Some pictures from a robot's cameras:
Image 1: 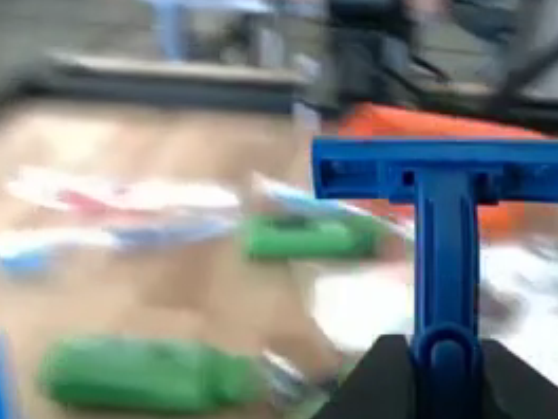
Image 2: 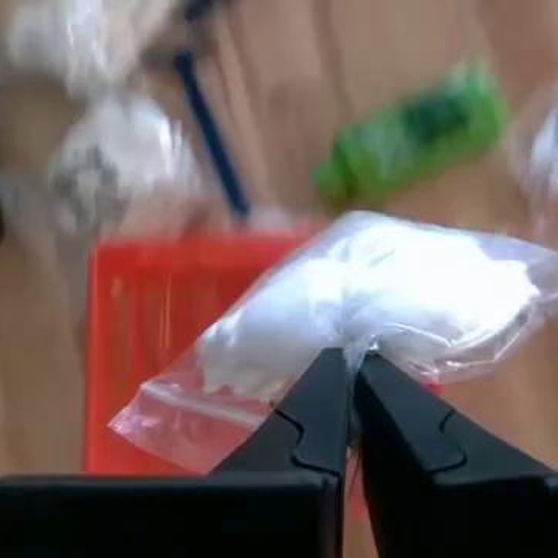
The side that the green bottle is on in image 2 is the right.
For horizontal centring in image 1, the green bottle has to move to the right.
